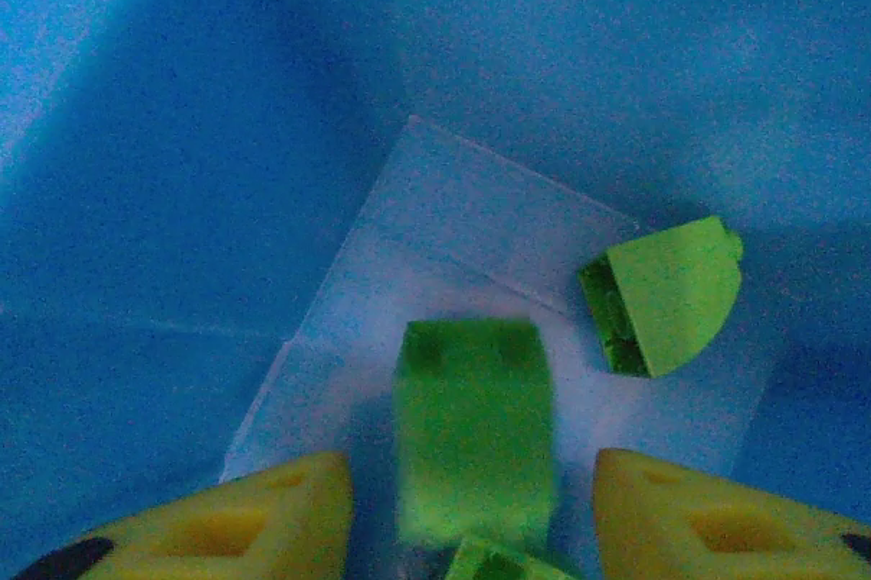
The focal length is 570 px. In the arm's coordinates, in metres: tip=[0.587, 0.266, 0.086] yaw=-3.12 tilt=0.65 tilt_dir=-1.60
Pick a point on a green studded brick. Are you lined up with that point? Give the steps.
Green studded brick: pixel (472, 422)
Spot straight below the gripper: (471, 477)
Offset right in the picture ~ 0.000 m
Offset up in the picture ~ 0.009 m
Picture right, in the arm's axes = (cos(yaw), sin(yaw)) = (cos(-3.12), sin(-3.12)) = (-1.000, -0.022)
Picture up, in the arm's axes = (-sin(yaw), cos(yaw)) = (0.022, -1.000)
Move = offset right * picture right + offset up * picture up = 0.000 * (-1.000, -0.022) + 0.009 * (0.022, -1.000) = (0.000, -0.009) m
New position = tip + move = (0.587, 0.266) + (0.000, -0.009) = (0.587, 0.257) m
Length of the move = sqrt(0.000**2 + (-0.009)**2) = 0.009 m
Lined up (within 0.02 m)? 0.009 < 0.02, so yes
